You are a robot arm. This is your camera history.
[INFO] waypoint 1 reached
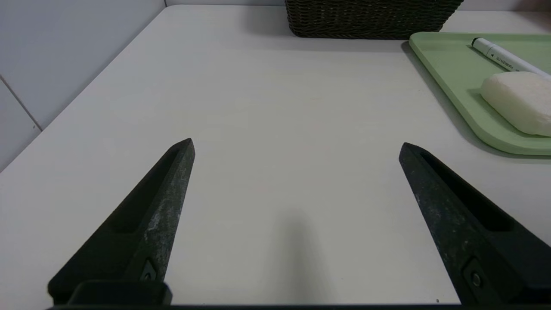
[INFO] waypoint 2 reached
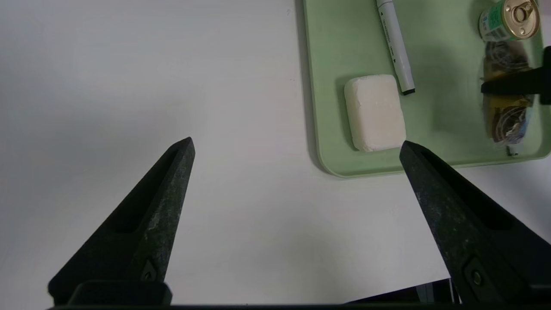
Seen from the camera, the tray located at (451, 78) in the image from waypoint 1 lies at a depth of 13.6in.
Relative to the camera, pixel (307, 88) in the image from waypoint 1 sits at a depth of 13.0in.
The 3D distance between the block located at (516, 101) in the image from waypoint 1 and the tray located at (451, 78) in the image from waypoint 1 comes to 3.4in.
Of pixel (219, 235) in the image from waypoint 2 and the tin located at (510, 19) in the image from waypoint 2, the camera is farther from the tin located at (510, 19) in the image from waypoint 2.
